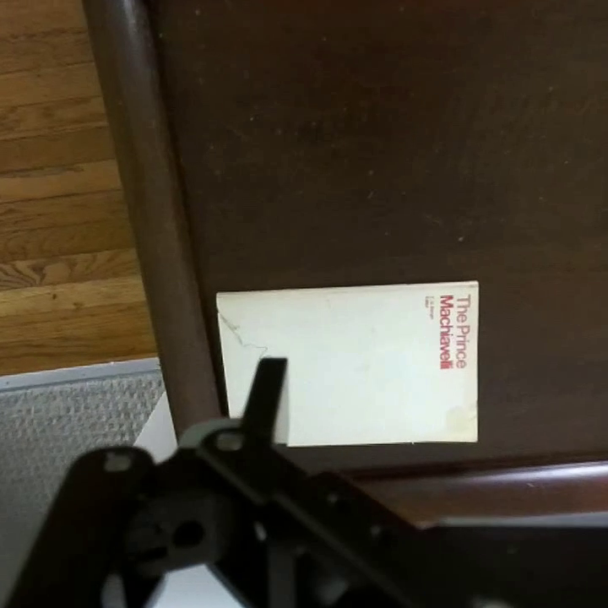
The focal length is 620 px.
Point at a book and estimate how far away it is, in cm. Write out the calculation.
Position in the image: (355, 367)
Edges: (224, 368), (477, 361)
Size in pixels = sqrt((477 - 224)^2 + (368 - 361)^2) = 253 px
True size ≈ 19.0 cm
Distance = focal length * true size / size in pixels = 620 * 19.0 / 253 = 46.6 cm
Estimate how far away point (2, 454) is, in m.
1.279
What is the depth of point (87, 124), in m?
1.061
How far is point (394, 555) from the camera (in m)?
0.081
